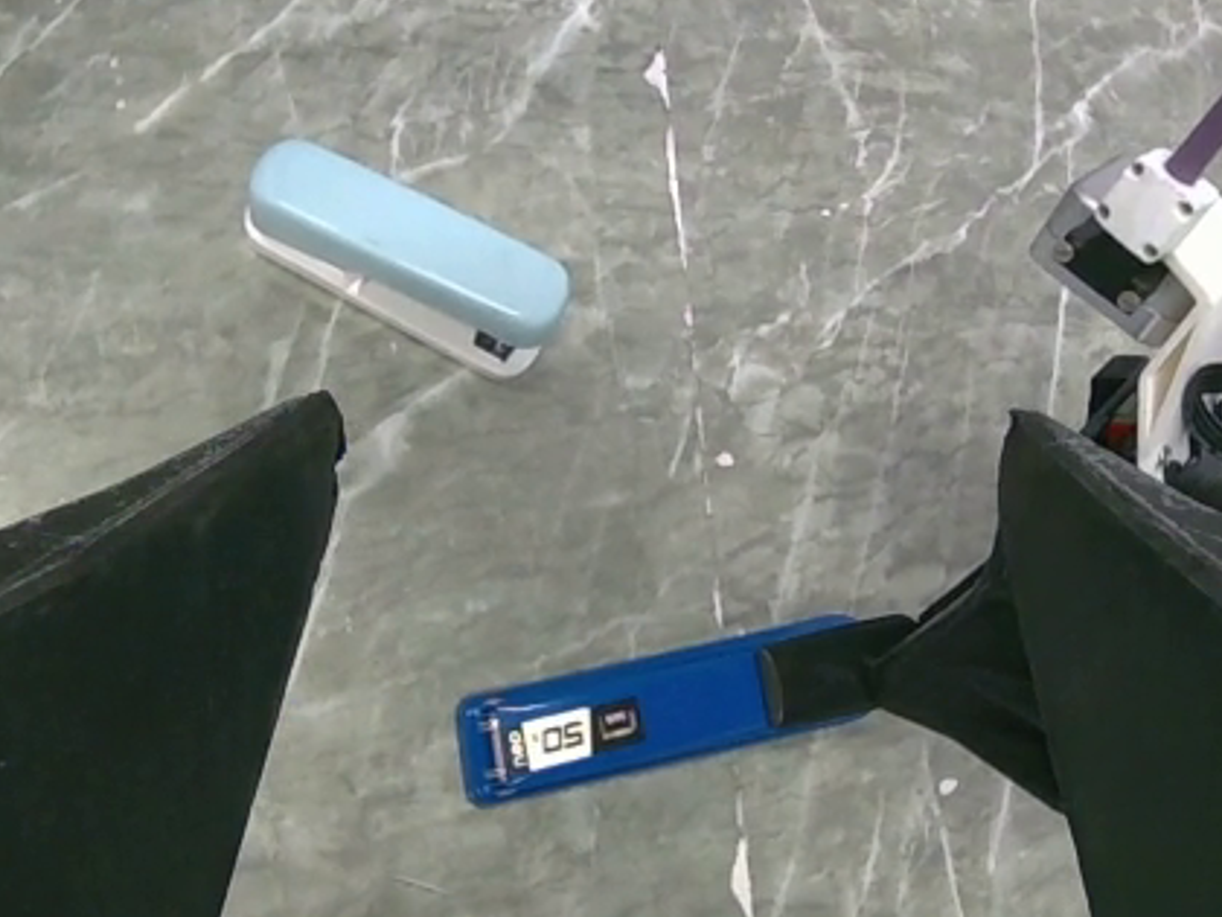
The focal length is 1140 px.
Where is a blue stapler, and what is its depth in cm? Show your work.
Position in the image: (434, 272)
Opposite edges: (251, 182), (553, 333)
Size in the image = √((553 − 251)² + (333 − 182)²) = 338 px
Actual size ≈ 10.2 cm
Depth = focal length × actual size ÷ size in the image = 1140 × 10.2 ÷ 338 = 34.4 cm
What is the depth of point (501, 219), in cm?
41.7
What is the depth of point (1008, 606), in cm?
30.0
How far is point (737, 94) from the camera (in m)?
0.485
